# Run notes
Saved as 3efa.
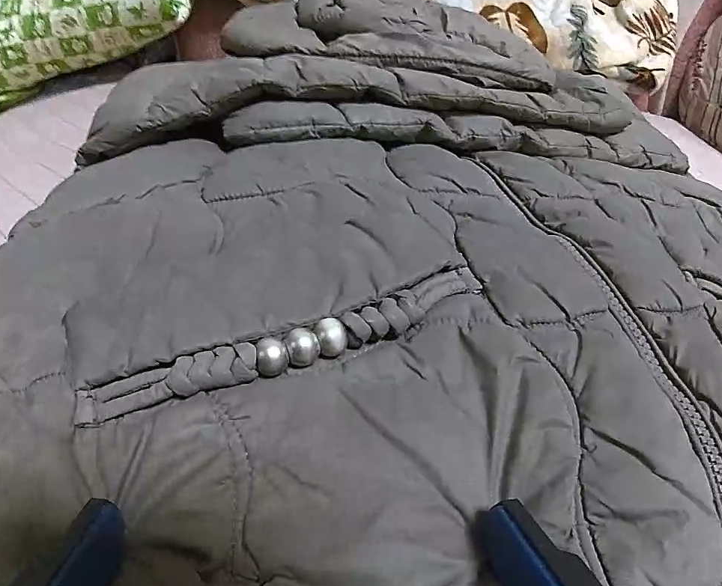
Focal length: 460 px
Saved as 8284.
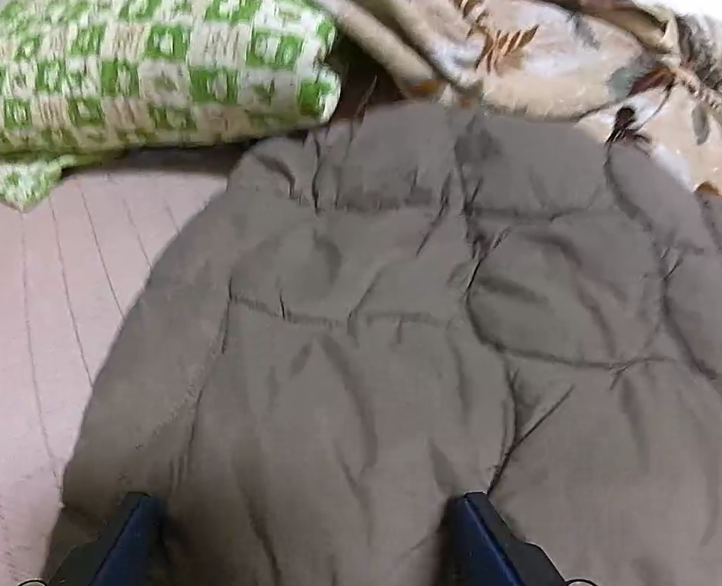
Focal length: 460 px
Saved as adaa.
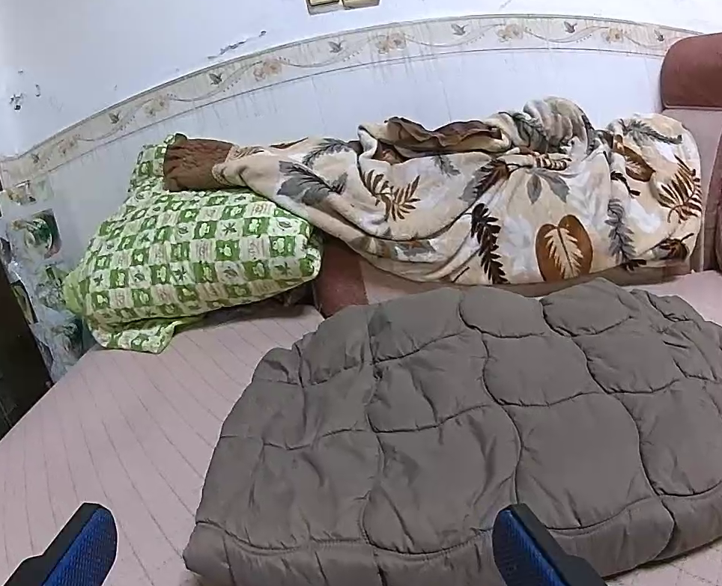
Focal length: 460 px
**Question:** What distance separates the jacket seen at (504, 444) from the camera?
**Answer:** 11 inches.

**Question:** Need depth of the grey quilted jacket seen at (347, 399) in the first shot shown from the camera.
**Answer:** 5 inches.

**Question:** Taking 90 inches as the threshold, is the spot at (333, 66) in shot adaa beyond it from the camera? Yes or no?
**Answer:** No.

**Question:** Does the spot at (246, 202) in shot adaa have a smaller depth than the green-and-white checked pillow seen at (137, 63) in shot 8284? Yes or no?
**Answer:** No.

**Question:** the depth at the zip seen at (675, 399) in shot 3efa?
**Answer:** 5 inches.

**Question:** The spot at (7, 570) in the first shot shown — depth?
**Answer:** 3 inches.

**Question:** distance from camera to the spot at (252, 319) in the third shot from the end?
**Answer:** 5 inches.

